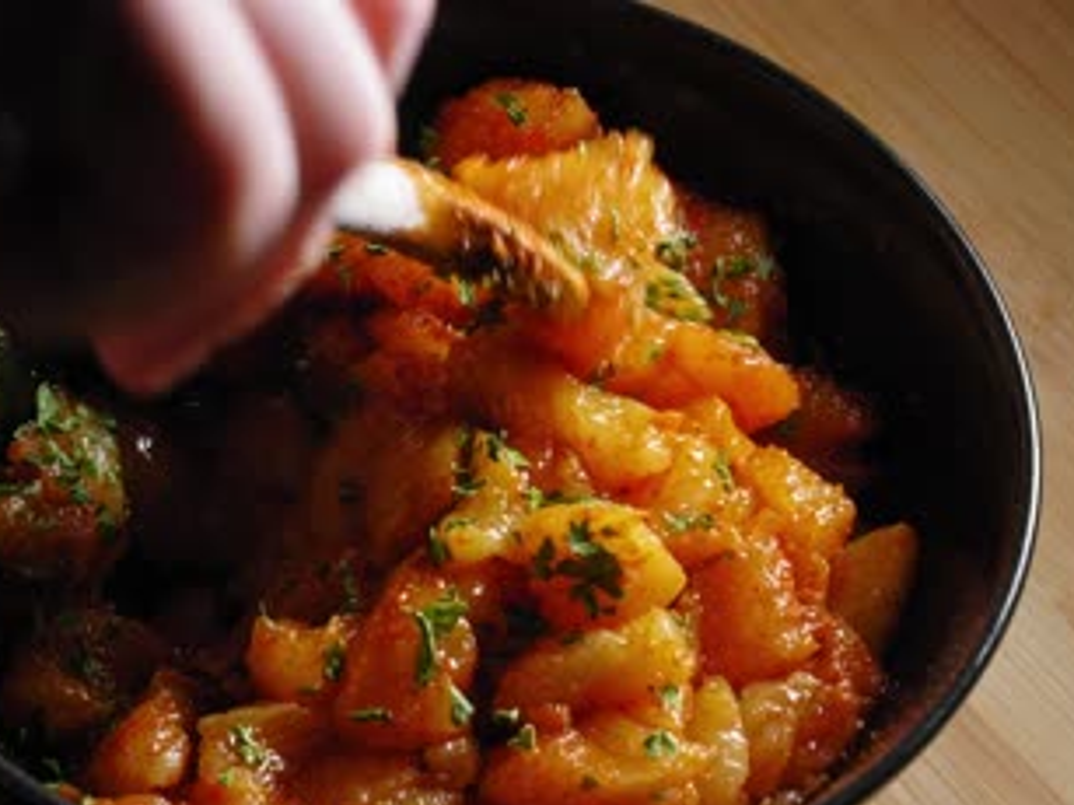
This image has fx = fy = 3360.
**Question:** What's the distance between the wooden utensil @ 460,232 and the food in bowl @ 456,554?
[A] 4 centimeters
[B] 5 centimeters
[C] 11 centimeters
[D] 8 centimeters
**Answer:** [B] 5 centimeters

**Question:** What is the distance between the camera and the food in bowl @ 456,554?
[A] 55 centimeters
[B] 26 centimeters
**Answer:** [A] 55 centimeters

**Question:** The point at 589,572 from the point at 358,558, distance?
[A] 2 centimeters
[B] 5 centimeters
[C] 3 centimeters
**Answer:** [B] 5 centimeters

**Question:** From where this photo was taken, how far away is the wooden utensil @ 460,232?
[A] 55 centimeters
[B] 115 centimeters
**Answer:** [A] 55 centimeters

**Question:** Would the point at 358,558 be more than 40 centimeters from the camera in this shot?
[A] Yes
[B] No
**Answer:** [A] Yes

